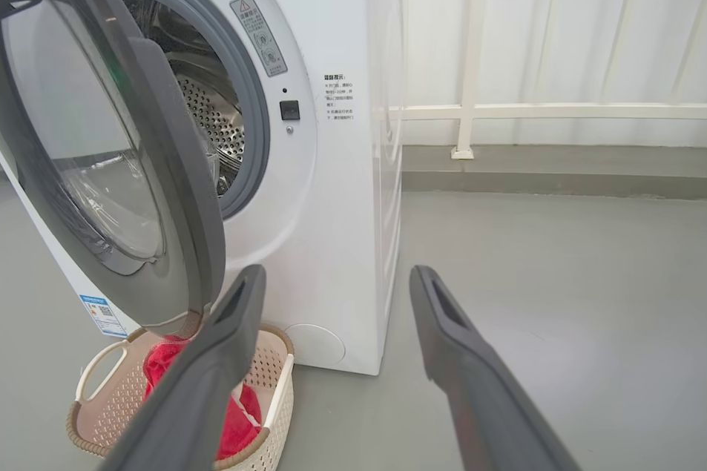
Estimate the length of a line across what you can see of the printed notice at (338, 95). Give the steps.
Real span ≈ 4.7 cm
Endpoints: (338, 73), (338, 120)
Span in the image = 120 − 73 = 47 px
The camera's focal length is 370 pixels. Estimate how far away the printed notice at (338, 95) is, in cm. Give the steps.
Distance = focal length × real span / span in the image = 370 × 4.7 / 47 = 37.0 cm
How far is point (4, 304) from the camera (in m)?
0.90
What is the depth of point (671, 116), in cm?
104.6
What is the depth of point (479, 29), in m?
1.04
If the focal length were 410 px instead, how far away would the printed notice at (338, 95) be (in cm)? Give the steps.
Distance = focal length × real span / span in the image = 410 × 4.7 / 47 = 41.0 cm
